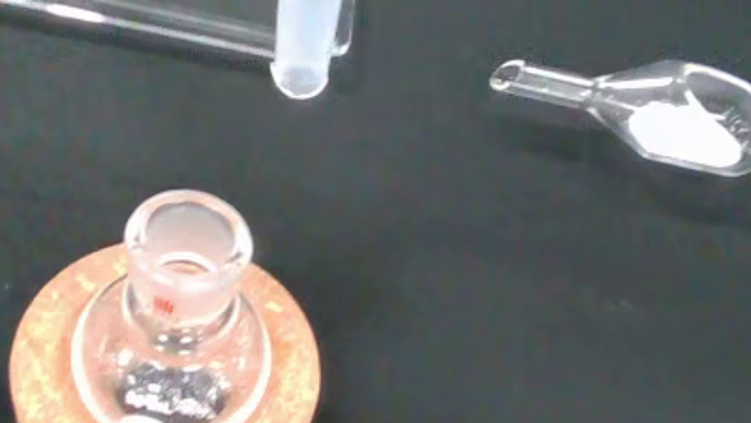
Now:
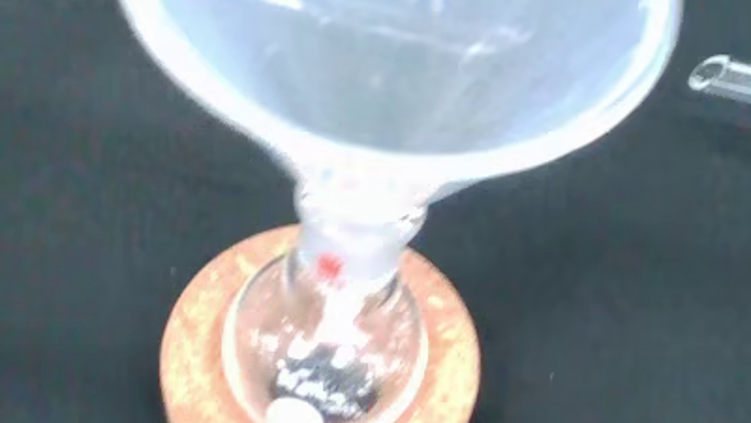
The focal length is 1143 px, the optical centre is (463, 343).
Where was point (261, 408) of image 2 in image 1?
[115, 420]
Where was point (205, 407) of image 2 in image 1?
[60, 421]
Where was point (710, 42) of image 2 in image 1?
[508, 44]
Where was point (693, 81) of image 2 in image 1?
[494, 83]
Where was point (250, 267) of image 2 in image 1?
[92, 285]
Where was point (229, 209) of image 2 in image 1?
[63, 223]
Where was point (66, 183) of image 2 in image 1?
out of view
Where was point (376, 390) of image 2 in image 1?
[225, 393]
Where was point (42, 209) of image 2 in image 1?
out of view
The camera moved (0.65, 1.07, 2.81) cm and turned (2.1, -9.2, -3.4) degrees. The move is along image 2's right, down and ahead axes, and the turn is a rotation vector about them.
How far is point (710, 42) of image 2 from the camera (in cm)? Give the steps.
Match in image 1: (508, 44)
Lens distortion: small
Corrected for the turn = (508, 44) rotated by (-2.1, 9.2, 3.4) degrees = (710, 91)
Parallax in y = 91 − 42 = 49 px
Pixels from centre = 91 − 343 = -252 px
Depth = (focal length × move down − pixels from centre × move ahead) ÷ parallax = (1143 × 1.07 − (-252) × 2.81) ÷ 49 = (1223.01 − (-708.12)) ÷ 49 = 1931.13 ÷ 49 = 39.4 cm
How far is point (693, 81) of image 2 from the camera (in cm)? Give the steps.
Match in image 1: (494, 83)
Lens distortion: small
Corrected for the turn = (494, 83) rotated by (-2.1, 9.2, 3.4) degrees = (693, 130)
Parallax in y = 130 − 81 = 49 px
Pixels from centre = 130 − 343 = -213 px
Depth = (focal length × move down − pixels from centre × move ahead) ÷ parallax = (1143 × 1.07 − (-213) × 2.81) ÷ 49 = (1223.01 − (-598.53)) ÷ 49 = 1821.54 ÷ 49 = 37.2 cm
